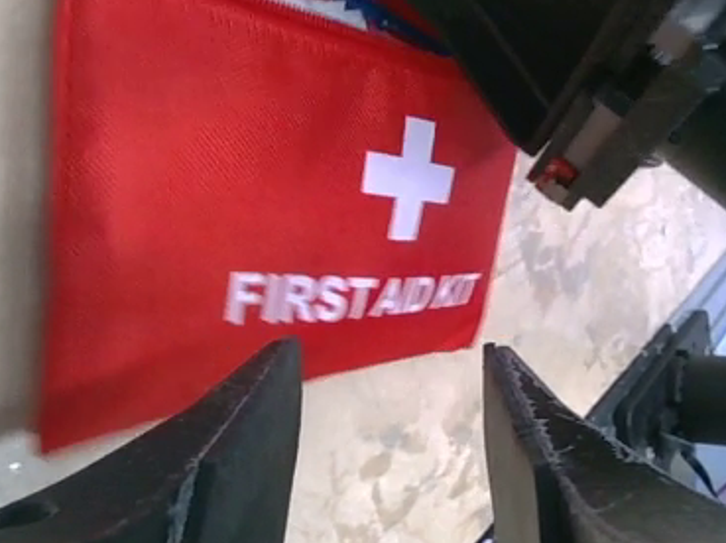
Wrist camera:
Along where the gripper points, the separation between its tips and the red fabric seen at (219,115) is 70 millimetres.
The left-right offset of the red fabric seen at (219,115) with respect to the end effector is 45 millimetres to the left.
